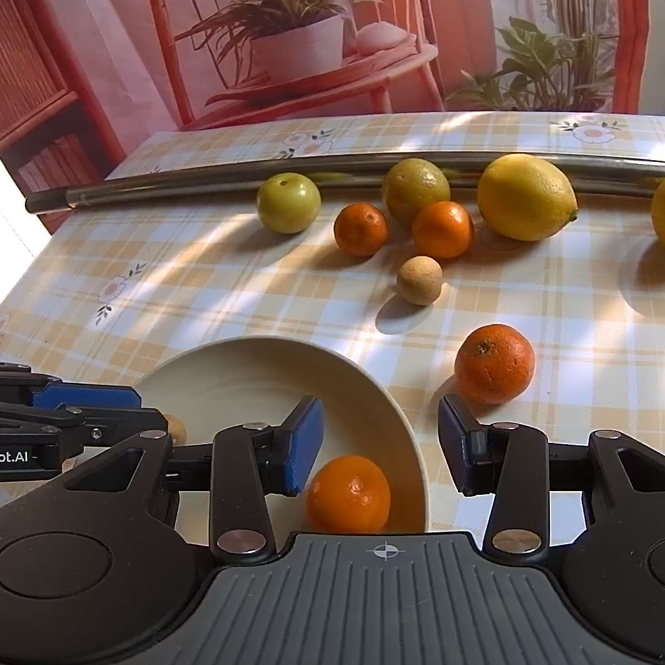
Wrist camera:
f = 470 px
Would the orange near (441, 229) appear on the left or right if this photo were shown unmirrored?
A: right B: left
A
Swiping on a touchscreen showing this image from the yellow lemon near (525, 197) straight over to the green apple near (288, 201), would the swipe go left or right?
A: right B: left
B
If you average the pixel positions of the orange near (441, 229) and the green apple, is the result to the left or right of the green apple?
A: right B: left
A
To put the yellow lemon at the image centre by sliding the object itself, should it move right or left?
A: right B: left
B
